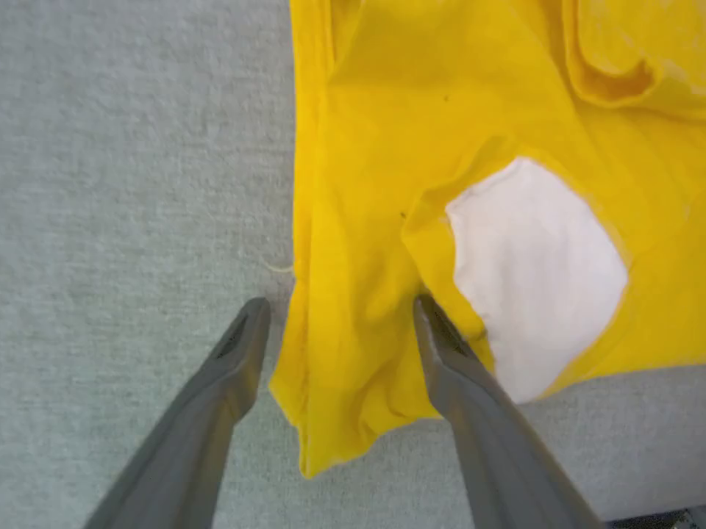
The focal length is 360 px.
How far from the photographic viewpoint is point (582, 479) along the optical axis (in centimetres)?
13.1

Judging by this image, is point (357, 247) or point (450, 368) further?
point (357, 247)

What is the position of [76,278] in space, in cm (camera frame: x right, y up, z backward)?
(-7.7, -0.4, -9.9)

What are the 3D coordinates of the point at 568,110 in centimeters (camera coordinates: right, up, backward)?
(6.8, 4.9, -11.3)

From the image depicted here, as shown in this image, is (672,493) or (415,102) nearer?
(415,102)

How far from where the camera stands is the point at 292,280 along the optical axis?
10.7cm

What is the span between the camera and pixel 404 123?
0.108 m

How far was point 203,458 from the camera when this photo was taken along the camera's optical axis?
2.45 inches

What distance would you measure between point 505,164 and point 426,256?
42 millimetres

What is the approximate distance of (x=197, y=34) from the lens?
0.105 meters

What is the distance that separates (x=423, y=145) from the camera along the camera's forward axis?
0.108 m

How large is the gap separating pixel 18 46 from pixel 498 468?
15.7cm

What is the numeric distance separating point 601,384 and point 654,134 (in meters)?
0.091

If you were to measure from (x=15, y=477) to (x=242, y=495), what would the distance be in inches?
2.63

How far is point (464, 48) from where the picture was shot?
0.106 meters

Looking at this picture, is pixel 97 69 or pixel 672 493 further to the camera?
pixel 672 493

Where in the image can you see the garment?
(365,184)

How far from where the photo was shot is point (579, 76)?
113 mm
